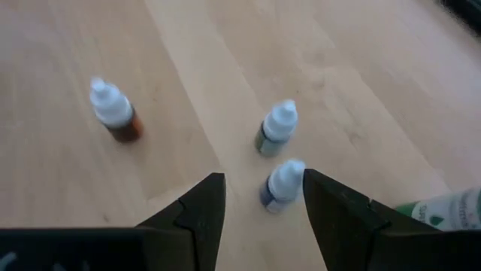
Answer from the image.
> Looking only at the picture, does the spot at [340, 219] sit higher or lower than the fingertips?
Lower
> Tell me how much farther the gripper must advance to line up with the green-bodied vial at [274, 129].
2.8 centimetres
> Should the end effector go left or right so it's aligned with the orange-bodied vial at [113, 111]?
Left
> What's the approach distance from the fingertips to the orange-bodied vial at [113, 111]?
2.3 centimetres
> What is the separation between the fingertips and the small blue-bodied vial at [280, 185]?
1.1 centimetres
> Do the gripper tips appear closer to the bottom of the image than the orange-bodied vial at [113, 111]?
Yes
